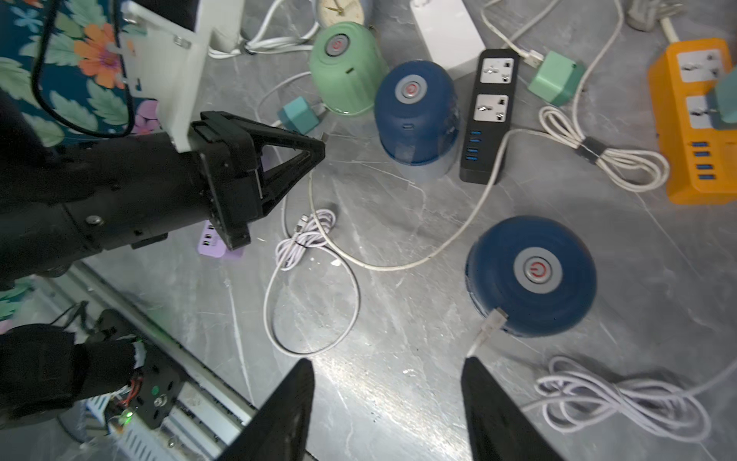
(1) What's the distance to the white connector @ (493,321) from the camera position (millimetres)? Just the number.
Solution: 179
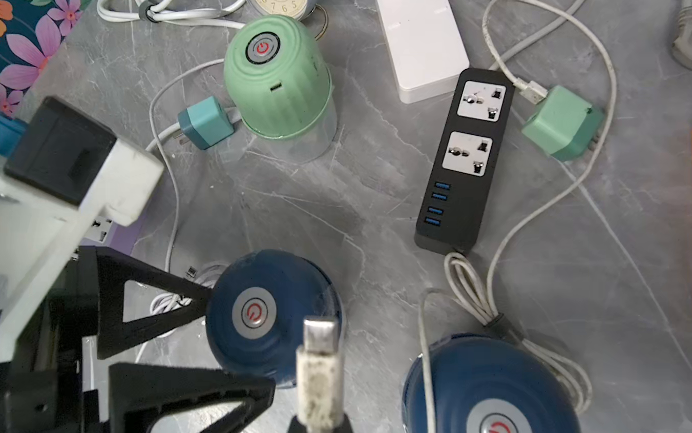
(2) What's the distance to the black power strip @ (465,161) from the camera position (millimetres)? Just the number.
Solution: 307
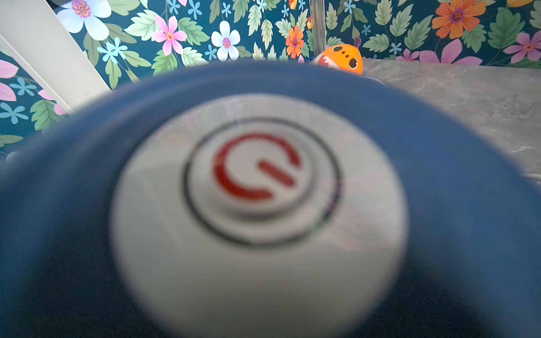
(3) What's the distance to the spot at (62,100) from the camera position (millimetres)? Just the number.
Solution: 252
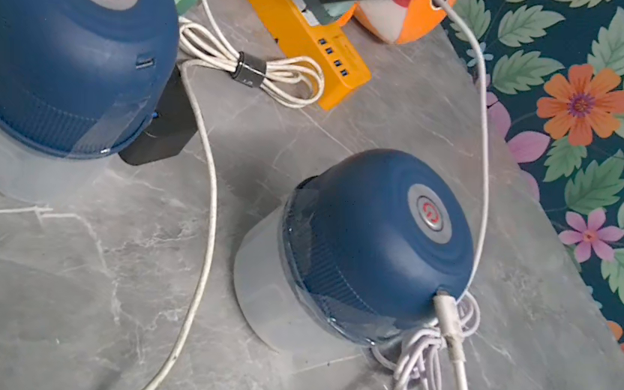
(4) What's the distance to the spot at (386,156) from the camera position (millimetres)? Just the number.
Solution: 266
